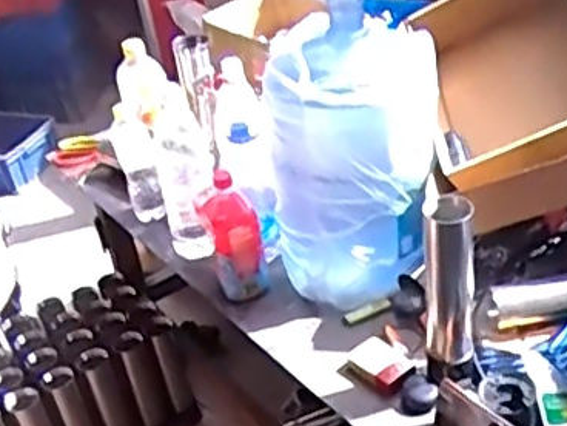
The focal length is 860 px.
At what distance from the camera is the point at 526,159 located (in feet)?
4.043

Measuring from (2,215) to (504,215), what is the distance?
75.94 inches

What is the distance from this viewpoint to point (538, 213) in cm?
123.5

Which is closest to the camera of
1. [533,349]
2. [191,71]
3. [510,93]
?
[533,349]

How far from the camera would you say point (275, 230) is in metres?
1.499

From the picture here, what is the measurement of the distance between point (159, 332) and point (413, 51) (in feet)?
2.889

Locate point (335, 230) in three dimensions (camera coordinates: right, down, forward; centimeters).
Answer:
(8.0, 2.7, 132.9)

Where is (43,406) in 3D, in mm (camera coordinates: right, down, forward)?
(-494, 403, 1844)

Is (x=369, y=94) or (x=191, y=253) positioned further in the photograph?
(x=191, y=253)

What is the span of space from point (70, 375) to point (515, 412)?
1066 mm

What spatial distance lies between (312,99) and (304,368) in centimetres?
40.3

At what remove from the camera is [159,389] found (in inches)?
76.54

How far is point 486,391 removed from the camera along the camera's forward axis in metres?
1.123

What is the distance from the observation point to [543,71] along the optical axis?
1.467 metres

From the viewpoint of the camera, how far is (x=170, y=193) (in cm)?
163.0

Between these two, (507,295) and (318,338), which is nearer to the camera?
(507,295)

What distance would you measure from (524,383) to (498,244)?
0.798ft

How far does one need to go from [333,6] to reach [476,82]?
13.94 inches

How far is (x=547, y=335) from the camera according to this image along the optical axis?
3.977 feet

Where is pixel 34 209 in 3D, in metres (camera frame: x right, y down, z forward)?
(-0.765, -0.010, 2.774)

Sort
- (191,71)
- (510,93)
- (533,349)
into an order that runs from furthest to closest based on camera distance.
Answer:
(191,71) > (510,93) > (533,349)

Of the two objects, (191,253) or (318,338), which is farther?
(191,253)

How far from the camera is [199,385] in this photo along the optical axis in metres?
1.964
